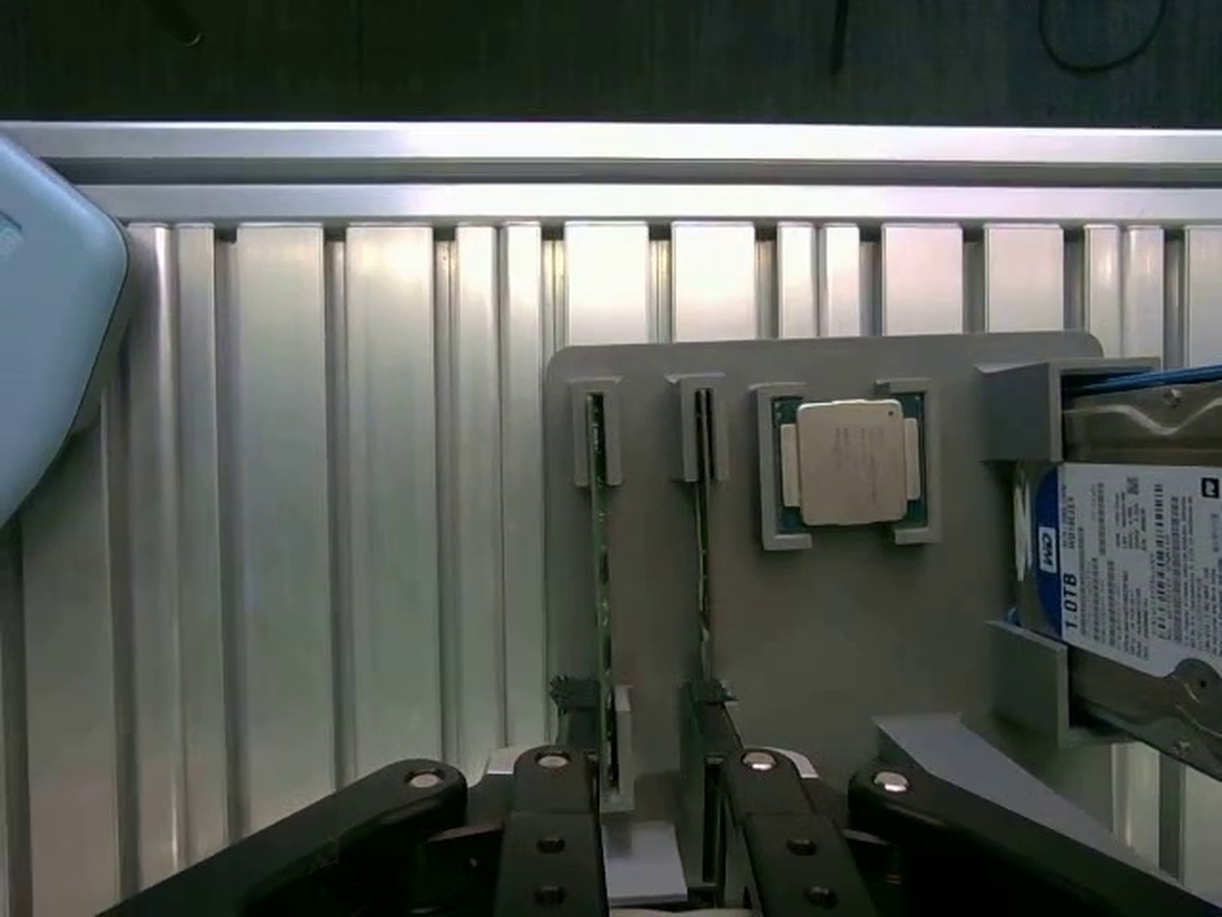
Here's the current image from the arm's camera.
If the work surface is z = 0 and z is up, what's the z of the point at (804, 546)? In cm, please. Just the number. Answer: 2.0
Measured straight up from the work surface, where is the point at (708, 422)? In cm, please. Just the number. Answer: 2.8
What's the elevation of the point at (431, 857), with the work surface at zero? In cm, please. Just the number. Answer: 18.4
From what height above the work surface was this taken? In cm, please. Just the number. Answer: 27.9
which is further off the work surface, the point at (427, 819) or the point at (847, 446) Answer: point at (427, 819)
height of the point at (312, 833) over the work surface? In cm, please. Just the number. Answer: 19.2
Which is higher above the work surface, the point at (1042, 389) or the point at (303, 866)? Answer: point at (303, 866)
